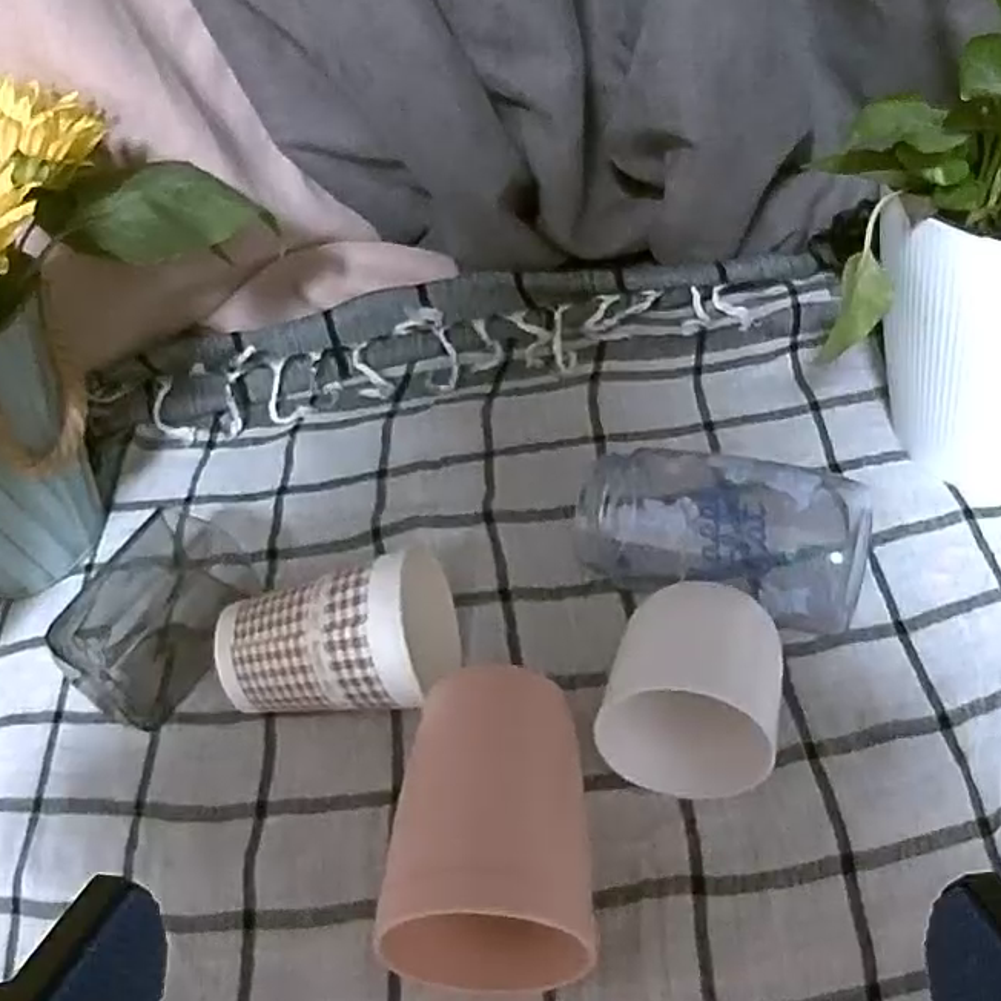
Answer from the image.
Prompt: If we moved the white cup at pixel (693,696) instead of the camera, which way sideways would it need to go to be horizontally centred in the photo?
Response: Left.

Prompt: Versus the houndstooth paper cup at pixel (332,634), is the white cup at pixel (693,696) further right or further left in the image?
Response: Right.

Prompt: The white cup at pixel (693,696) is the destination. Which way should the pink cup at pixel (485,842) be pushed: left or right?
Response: Right.

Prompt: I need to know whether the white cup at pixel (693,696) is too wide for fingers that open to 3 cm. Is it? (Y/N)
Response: Y.

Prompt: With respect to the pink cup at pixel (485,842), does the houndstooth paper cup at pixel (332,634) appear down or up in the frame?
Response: Up.

